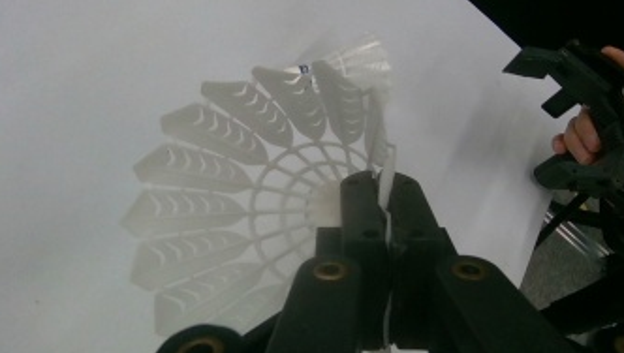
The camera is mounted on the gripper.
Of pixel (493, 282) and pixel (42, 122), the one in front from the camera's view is pixel (493, 282).
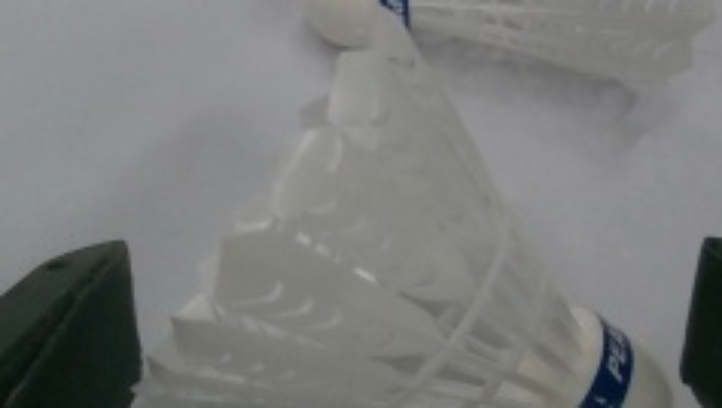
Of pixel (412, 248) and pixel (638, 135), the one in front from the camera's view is pixel (412, 248).
